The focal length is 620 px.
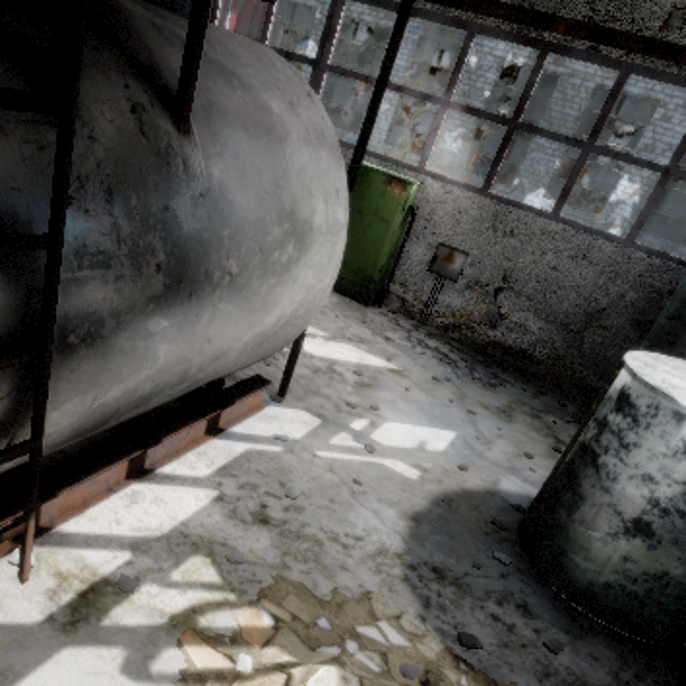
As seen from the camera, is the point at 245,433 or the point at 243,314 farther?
the point at 245,433

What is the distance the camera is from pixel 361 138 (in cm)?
711

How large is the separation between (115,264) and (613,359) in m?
10.6

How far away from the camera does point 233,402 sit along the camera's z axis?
268 inches

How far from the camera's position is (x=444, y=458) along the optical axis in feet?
26.6

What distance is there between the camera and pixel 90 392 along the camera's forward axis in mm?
3921

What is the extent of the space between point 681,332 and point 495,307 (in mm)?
3399

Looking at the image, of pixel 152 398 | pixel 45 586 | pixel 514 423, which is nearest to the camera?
pixel 45 586

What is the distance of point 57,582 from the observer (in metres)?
4.12

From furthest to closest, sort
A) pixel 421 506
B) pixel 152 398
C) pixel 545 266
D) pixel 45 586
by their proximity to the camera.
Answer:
pixel 545 266 > pixel 421 506 > pixel 152 398 > pixel 45 586

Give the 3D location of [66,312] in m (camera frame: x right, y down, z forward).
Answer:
(-1.57, -0.17, 3.41)

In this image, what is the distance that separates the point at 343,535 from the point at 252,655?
6.18 ft

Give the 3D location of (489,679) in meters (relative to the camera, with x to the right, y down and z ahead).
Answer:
(1.16, 2.67, 4.74)

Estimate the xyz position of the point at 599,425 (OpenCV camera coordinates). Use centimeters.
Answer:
(239, 83, 622)

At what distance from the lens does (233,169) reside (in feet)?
15.9

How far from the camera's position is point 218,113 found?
483cm

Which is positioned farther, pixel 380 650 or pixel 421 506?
pixel 421 506

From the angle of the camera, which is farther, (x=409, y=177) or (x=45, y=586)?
(x=409, y=177)

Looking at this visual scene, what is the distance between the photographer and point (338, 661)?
406cm

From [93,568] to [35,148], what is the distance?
2.98m

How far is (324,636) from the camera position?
454 cm

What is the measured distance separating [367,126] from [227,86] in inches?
88.3

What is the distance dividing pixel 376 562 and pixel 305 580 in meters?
0.85
